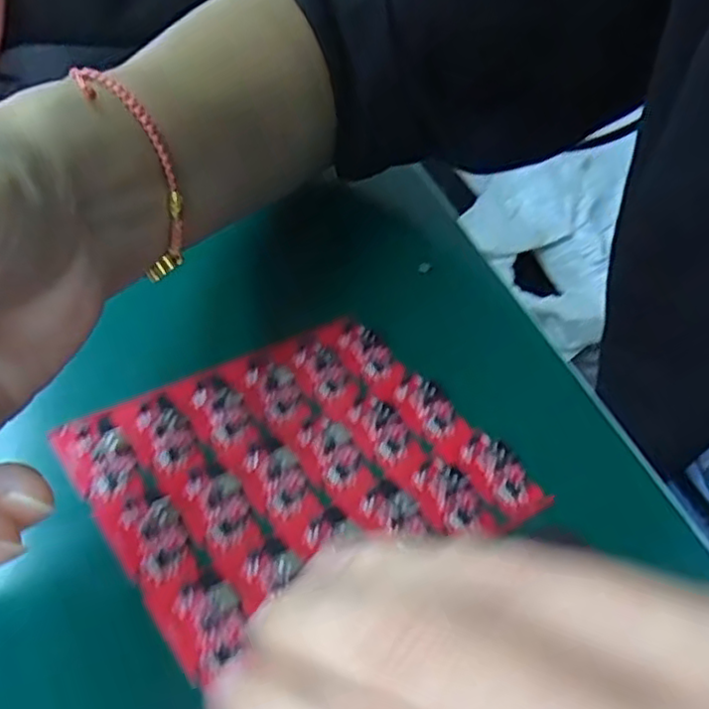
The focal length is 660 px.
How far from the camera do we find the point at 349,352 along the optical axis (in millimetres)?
269

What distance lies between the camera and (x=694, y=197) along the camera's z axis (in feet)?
0.66

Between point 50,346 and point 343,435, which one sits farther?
point 343,435

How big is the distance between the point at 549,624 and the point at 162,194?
0.17 metres

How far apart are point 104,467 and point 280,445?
0.06 m

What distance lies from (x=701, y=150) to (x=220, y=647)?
18.5 centimetres

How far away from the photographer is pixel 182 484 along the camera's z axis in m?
0.21

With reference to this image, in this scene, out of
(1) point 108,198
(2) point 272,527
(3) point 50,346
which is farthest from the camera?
(2) point 272,527

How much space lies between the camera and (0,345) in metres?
0.15

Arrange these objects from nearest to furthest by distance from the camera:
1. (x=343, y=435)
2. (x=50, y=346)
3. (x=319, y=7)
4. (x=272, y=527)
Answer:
(x=50, y=346)
(x=272, y=527)
(x=343, y=435)
(x=319, y=7)

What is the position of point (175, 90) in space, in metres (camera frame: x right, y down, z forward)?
(-0.060, -0.082, 0.229)

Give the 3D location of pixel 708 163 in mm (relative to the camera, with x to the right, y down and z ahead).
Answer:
(92, -47, 199)

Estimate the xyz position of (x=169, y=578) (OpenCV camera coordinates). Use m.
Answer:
(-0.055, 0.066, 0.178)

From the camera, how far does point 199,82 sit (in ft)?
0.79

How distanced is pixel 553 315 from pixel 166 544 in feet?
2.23

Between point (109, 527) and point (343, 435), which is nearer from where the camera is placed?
point (109, 527)

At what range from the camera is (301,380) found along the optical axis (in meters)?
0.25

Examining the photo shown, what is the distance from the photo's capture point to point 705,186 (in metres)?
0.20

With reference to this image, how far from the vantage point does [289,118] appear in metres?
0.28

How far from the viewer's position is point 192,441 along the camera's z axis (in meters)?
0.22

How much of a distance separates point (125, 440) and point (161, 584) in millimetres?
59
